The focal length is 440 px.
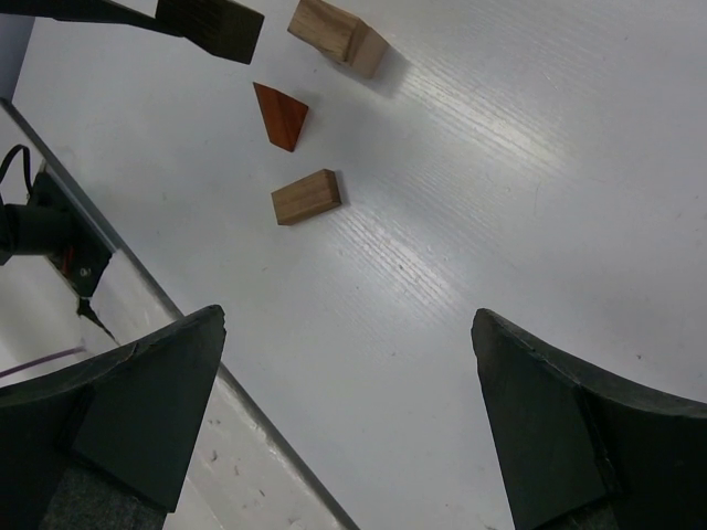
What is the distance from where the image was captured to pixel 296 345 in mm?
385

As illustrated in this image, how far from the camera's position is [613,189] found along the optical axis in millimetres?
261

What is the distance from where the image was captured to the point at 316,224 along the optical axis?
0.37m

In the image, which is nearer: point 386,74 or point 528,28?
point 528,28

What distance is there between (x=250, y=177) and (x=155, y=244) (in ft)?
0.52

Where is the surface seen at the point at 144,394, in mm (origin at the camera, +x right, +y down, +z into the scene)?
(-49, 30, 97)

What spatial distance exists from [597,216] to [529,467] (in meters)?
0.21

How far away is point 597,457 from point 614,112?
25.5cm

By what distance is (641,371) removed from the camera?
256 mm

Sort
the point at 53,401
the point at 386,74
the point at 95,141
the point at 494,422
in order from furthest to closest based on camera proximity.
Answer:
1. the point at 95,141
2. the point at 386,74
3. the point at 494,422
4. the point at 53,401

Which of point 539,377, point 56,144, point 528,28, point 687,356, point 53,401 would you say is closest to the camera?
point 53,401

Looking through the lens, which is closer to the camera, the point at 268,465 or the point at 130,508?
the point at 130,508

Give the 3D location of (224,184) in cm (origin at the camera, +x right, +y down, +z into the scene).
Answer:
(-13.5, -7.6, 42.5)

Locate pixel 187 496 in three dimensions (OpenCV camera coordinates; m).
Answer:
(-0.195, 0.260, 0.478)

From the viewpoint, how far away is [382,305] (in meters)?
0.34

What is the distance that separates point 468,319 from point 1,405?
276mm

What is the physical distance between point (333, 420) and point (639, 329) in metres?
0.24

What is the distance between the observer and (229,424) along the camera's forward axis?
16.69 inches

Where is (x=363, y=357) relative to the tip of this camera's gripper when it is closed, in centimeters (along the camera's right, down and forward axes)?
(0.6, 5.8, 20.1)

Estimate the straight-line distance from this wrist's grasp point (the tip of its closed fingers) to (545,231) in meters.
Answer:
0.18

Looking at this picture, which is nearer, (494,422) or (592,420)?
(592,420)

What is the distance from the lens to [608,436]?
0.218ft

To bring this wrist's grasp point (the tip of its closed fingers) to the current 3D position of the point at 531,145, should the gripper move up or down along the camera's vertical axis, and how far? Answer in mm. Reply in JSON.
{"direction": "up", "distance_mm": 96}

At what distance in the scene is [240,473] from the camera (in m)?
0.42

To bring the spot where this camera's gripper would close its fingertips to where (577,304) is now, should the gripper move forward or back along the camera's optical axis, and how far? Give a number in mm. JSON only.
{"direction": "forward", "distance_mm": 123}

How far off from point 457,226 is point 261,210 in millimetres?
188

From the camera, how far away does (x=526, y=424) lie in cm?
9.9
